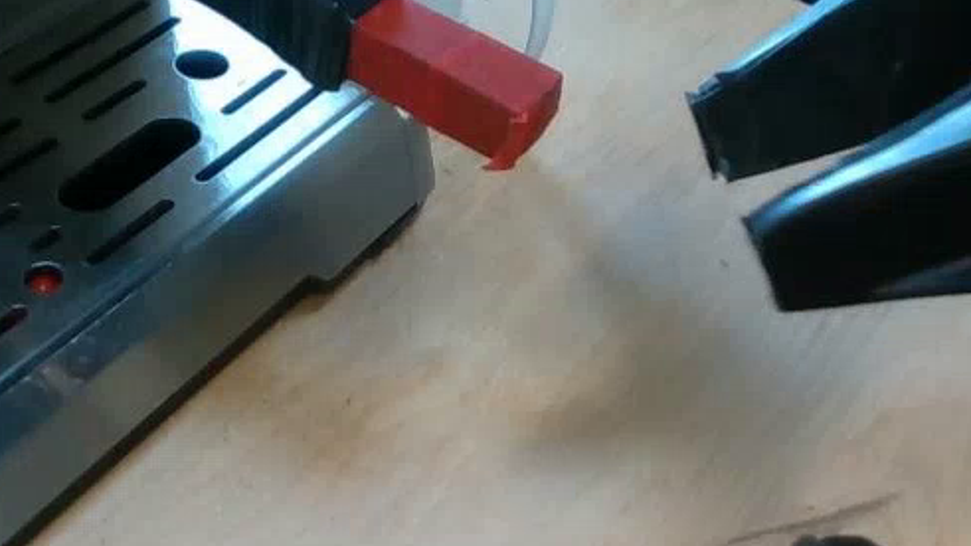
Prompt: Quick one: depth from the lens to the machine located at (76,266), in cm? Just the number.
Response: 35.0

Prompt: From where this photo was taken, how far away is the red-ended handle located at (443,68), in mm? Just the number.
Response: 262

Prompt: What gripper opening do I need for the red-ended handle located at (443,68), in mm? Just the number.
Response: 24

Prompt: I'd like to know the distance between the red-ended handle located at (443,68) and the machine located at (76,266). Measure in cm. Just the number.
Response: 14.2

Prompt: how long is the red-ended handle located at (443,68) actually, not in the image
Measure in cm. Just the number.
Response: 4.9

